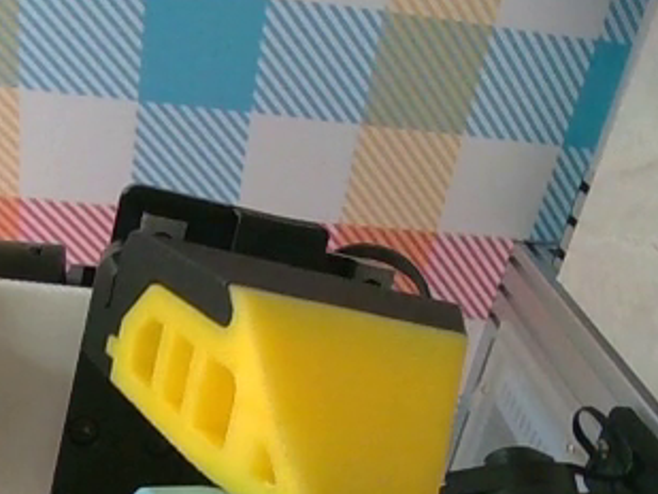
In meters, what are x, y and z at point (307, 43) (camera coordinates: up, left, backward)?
(0.150, 0.017, -0.641)

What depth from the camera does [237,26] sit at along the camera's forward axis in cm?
62.5

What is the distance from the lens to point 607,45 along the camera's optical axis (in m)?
0.69

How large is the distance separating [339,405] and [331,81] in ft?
1.86

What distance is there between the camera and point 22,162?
0.64 m

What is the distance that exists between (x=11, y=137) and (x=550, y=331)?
0.45 m

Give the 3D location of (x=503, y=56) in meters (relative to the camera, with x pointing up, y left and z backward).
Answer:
(0.145, -0.133, -0.675)

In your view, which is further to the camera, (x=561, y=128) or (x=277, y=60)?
(x=561, y=128)

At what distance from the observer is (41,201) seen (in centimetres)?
65.6

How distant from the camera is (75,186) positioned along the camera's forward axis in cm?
65.6

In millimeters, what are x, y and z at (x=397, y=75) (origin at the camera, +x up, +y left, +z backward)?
(130, -51, -665)

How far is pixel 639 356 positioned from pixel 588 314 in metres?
0.07

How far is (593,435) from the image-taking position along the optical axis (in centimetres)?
58.7

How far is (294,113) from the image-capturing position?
663 millimetres

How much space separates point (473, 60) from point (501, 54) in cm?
2.2

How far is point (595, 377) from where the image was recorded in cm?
60.6

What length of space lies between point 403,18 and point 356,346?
562mm

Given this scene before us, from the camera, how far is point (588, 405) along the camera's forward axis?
61.1 centimetres

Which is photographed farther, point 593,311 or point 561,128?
point 561,128

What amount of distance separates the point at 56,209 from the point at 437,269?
0.33 meters
